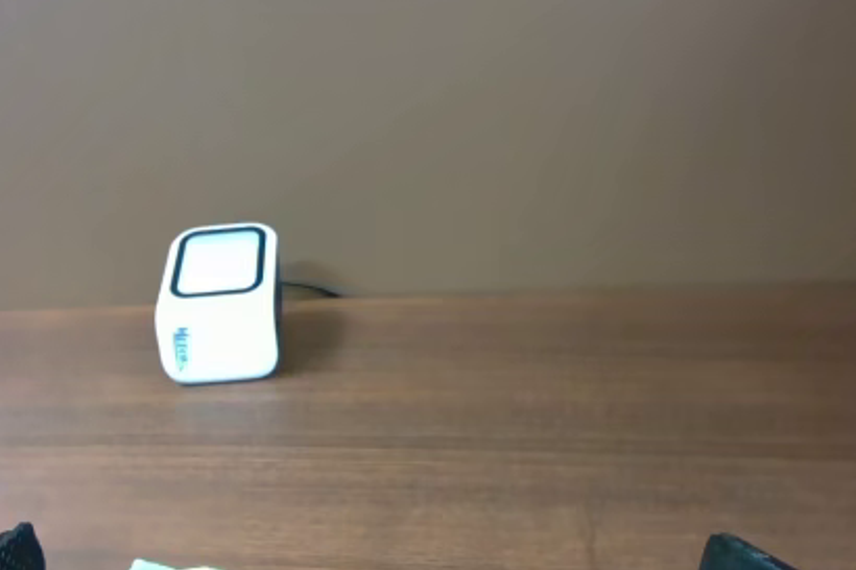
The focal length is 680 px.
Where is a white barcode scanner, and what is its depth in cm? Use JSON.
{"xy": [216, 316], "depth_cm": 49.9}
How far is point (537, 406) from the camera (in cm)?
45.9
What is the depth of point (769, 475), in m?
0.379
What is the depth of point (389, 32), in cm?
53.9
